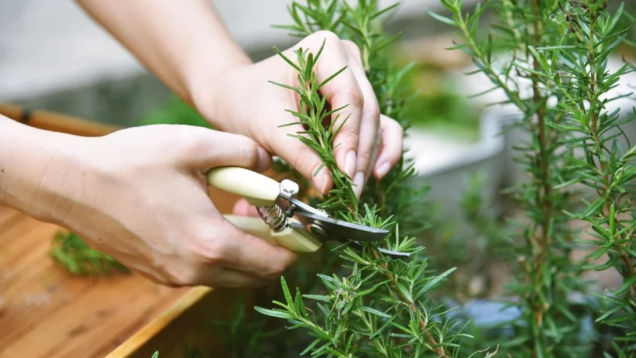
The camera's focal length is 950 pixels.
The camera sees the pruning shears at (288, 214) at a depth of 0.619 m.
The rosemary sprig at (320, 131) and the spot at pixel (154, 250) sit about 0.161 m from each other.
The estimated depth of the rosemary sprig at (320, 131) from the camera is 0.562 m.
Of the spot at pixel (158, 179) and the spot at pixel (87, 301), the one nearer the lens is the spot at pixel (158, 179).
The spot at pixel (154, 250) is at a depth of 0.646 m.
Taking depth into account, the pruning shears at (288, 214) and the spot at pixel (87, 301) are 0.256 m apart.
